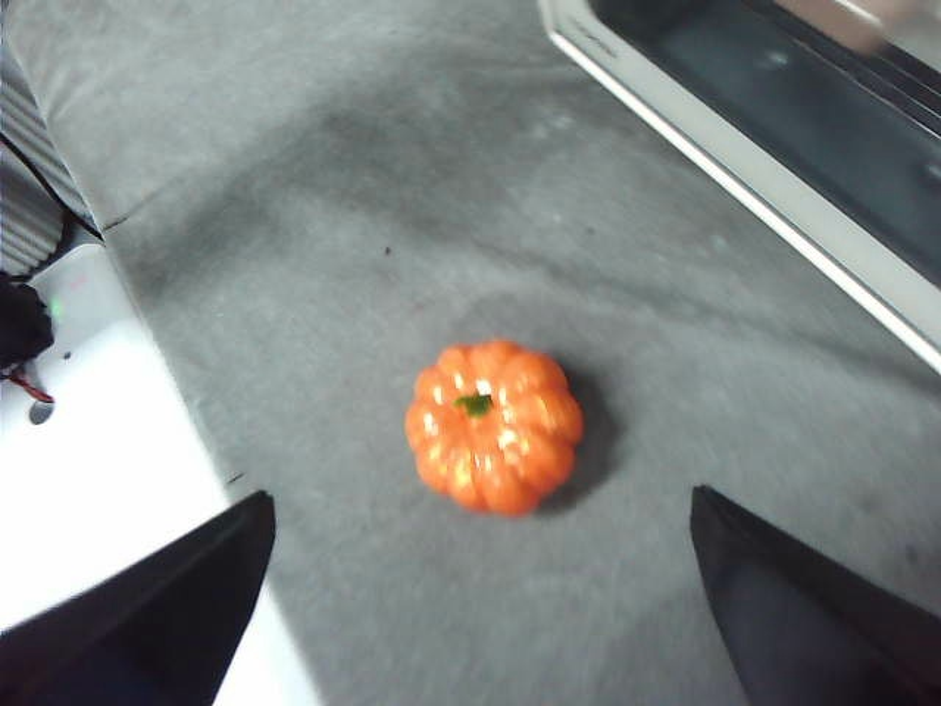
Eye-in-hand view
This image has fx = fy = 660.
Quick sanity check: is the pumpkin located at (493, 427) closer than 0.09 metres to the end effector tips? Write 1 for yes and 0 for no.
0
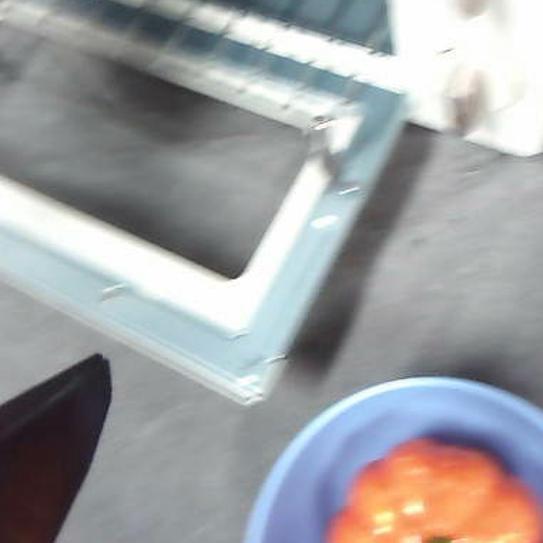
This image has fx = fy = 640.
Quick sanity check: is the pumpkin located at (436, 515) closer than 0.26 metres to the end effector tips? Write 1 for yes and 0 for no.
1
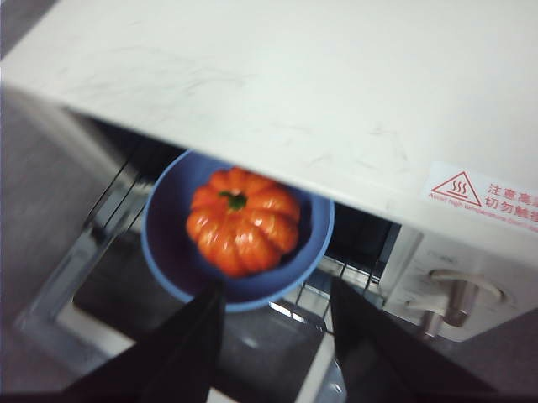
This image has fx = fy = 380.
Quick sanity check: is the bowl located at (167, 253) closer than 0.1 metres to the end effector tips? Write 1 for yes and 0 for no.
0
